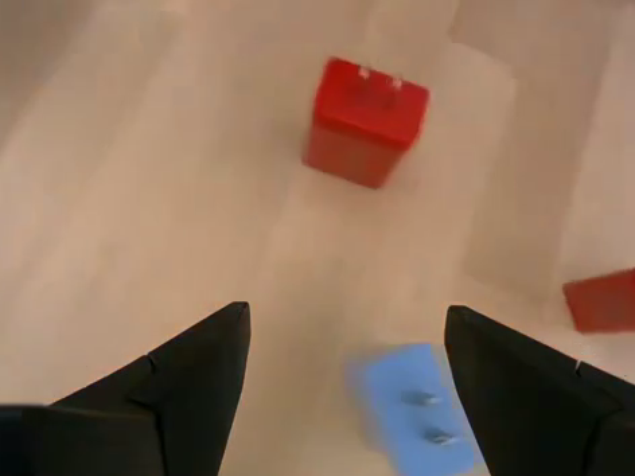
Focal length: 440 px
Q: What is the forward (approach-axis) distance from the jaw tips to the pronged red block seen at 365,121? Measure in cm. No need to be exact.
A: 9 cm.
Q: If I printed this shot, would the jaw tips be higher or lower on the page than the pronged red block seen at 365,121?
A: Lower.
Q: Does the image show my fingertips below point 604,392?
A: No.
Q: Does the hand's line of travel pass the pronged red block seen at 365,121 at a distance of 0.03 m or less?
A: No.
